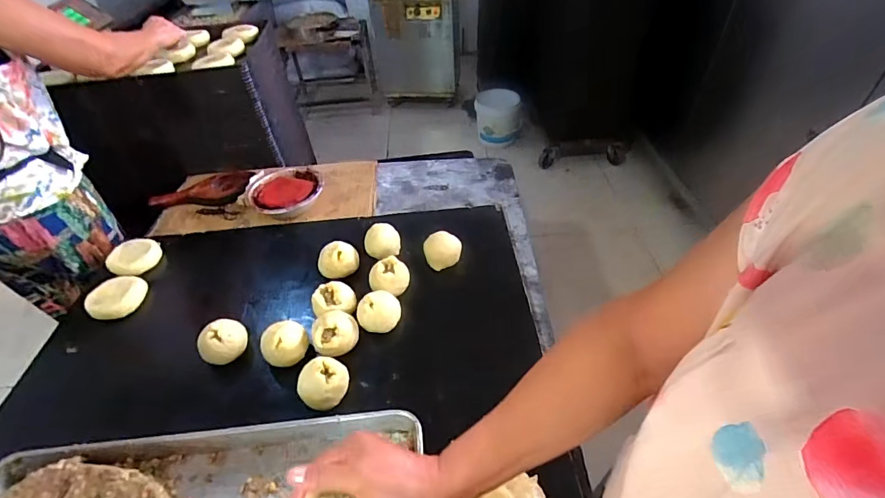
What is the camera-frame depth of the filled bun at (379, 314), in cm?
77.2
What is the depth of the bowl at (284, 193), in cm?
106.5
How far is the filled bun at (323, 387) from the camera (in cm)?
66.7
